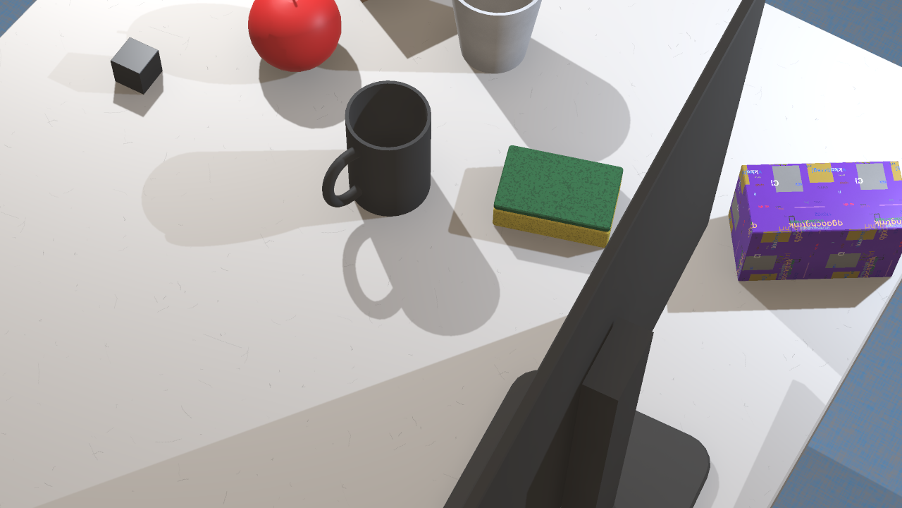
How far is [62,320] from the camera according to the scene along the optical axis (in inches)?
56.94

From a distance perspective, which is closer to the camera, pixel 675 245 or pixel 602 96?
pixel 675 245

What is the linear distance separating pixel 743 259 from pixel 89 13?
0.634 meters

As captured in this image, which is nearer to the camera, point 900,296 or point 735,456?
point 735,456

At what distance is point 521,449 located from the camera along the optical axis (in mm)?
1002

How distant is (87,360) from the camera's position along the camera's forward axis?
142.7 cm

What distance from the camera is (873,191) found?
1.434 metres

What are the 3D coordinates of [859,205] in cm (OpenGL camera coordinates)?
(32.9, 3.9, -142.7)

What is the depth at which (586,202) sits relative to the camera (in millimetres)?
1477

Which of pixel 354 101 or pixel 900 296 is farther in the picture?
pixel 900 296

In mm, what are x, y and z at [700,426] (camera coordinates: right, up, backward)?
(198, -137, -1405)

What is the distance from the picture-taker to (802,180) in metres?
1.439

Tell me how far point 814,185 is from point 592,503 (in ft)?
1.185

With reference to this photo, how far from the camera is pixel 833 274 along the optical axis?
1472 millimetres

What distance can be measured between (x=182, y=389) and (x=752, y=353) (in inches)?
18.17

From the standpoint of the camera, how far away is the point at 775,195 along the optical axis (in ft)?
4.694

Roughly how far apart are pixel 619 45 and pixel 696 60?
0.071 metres
